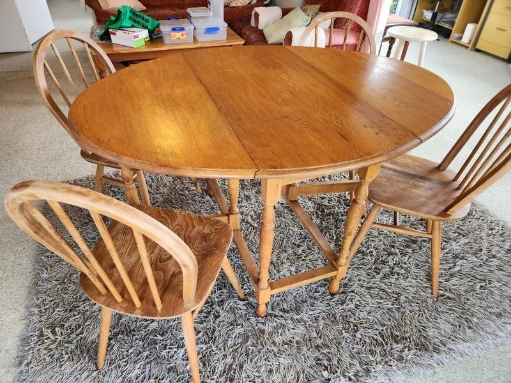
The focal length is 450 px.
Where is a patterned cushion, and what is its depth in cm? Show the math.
Position in the image: (285, 25)
Edge pixels: (266, 37), (305, 13)
Apparent size = sqrt((305 - 266)^2 + (37 - 13)^2) = 46 px
Real size: about 33.7 cm
Distance from the camera = focal length * real size / apparent size = 450 * 33.7 / 46 = 329.7 cm
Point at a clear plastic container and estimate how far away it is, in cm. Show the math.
Position in the image: (209, 29)
Edge pixels: (193, 25), (227, 30)
Apparent size = sqrt((227 - 193)^2 + (30 - 25)^2) = 34 px
Real size: about 23.7 cm
Distance from the camera = focal length * real size / apparent size = 450 * 23.7 / 34 = 313.7 cm
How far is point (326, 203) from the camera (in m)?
2.388
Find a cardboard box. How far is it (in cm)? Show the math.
Position in the image: (129, 36)
Edge pixels: (110, 36), (148, 37)
Apparent size = sqrt((148 - 110)^2 + (37 - 36)^2) = 38 px
Real size: about 25.7 cm
Distance from the camera = focal length * real size / apparent size = 450 * 25.7 / 38 = 304.3 cm
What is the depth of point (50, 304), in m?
1.920
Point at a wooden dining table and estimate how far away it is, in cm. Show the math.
Position in the image: (263, 129)
Edge pixels: (71, 126), (435, 132)
Apparent size = sqrt((435 - 71)^2 + (132 - 126)^2) = 364 px
Real size: about 136.9 cm
Distance from the camera = focal length * real size / apparent size = 450 * 136.9 / 364 = 169.2 cm
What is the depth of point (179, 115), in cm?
164.1
